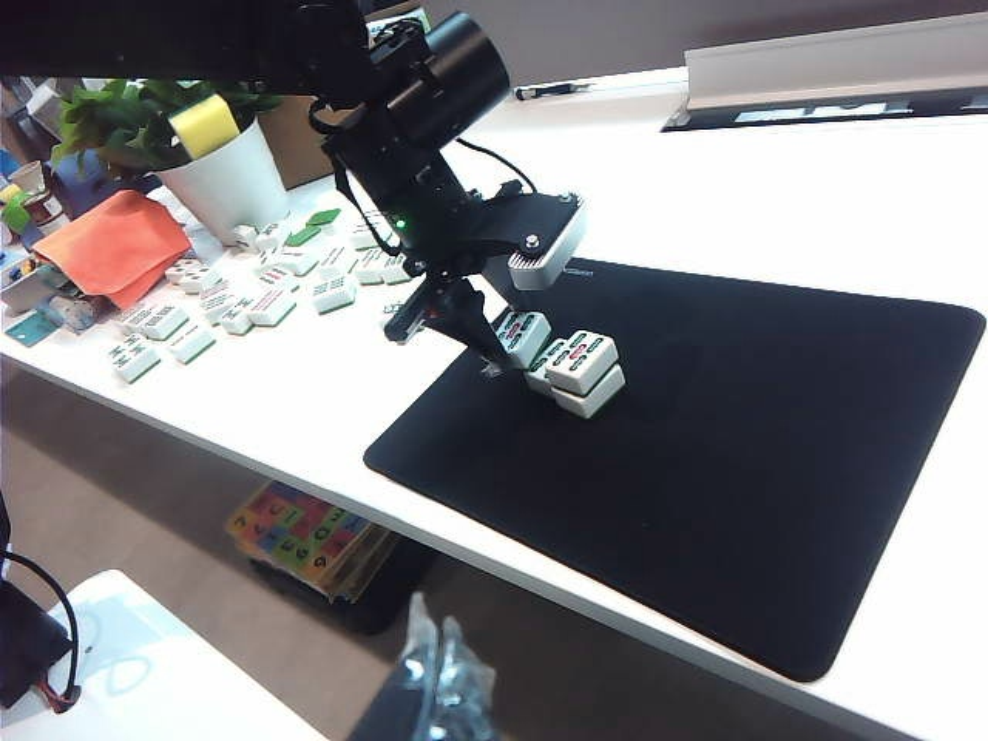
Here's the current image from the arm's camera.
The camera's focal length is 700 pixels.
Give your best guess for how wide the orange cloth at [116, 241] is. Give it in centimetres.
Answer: 15.5cm
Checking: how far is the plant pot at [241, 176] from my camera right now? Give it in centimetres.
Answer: 92.8cm
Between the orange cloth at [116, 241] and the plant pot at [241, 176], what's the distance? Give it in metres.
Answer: 0.190m
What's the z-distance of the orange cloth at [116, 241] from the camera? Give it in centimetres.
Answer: 93.9cm
